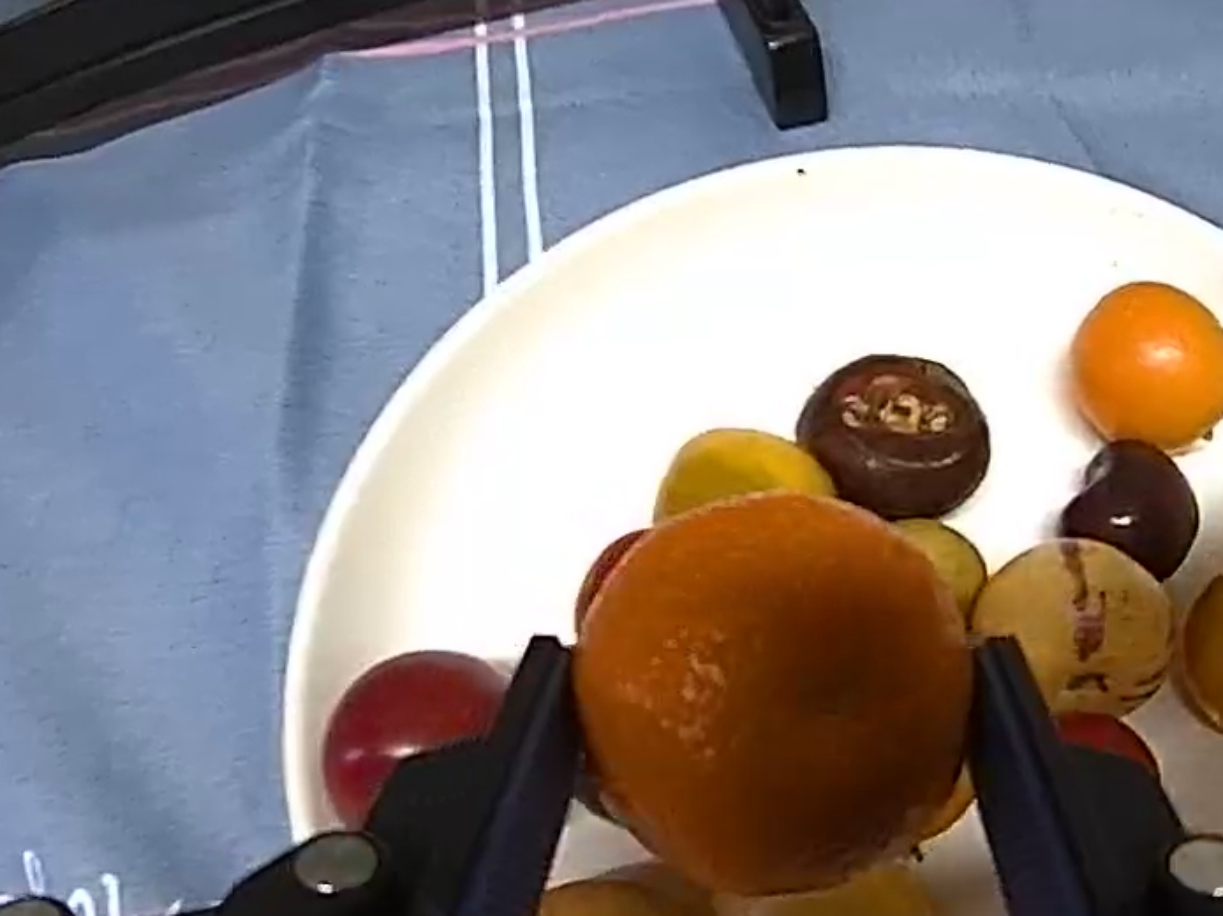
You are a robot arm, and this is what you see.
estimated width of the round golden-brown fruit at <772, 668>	41 millimetres
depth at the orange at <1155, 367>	224 millimetres
